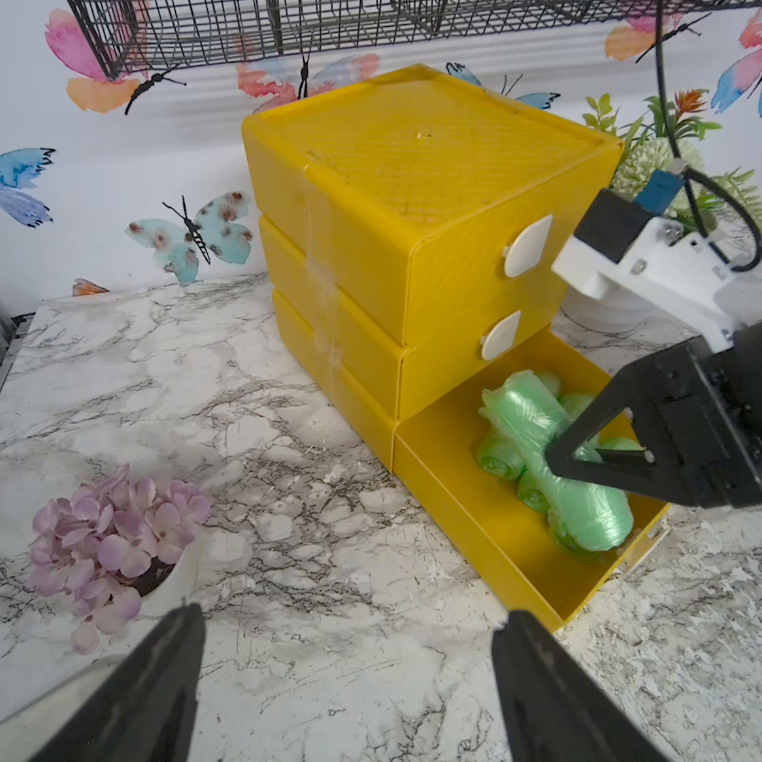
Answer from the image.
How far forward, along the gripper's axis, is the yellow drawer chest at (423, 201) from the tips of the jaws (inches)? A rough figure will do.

Something like 8 in.

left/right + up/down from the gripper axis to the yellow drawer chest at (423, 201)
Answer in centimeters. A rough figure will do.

Shift 5 cm right and 6 cm up.

